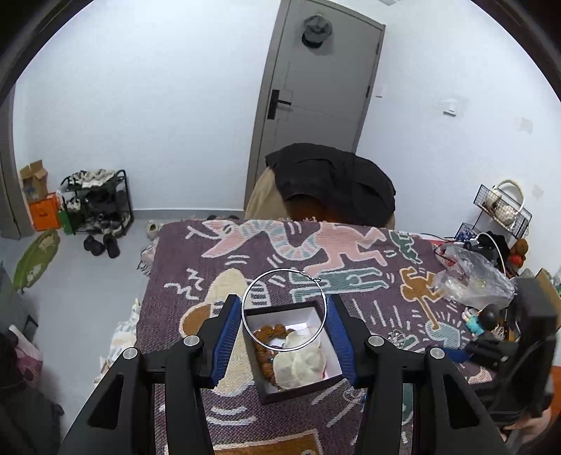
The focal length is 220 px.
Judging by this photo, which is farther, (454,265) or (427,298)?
(454,265)

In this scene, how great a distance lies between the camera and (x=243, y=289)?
35.6 cm

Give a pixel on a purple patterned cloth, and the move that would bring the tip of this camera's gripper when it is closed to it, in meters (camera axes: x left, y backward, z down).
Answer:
(351, 245), offset (-0.169, -0.381, -0.030)

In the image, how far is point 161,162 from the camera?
4.516 feet

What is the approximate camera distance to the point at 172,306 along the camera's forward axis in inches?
11.54

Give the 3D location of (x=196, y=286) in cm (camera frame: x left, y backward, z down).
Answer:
(14.4, -33.7, 7.2)

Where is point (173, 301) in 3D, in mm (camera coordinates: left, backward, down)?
(171, -300, 92)

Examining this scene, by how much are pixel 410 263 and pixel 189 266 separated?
1.754 ft

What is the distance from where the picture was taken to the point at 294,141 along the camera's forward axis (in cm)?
153.9

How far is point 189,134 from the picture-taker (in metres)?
1.318

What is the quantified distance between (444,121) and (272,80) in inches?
45.23

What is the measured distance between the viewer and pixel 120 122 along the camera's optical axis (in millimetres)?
1066

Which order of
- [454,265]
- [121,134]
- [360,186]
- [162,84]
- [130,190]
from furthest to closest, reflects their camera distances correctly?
[130,190]
[121,134]
[162,84]
[360,186]
[454,265]

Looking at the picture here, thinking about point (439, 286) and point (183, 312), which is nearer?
point (183, 312)

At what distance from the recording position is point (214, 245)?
16.74 inches

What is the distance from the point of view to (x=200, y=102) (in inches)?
46.73

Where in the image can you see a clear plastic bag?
[473,280]

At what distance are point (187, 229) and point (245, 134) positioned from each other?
1270 millimetres

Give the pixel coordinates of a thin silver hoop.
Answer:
(281,273)

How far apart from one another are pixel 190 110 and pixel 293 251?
1.381 m

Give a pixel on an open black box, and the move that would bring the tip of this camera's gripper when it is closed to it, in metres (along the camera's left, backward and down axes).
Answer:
(302, 390), offset (-0.022, -0.068, 0.128)
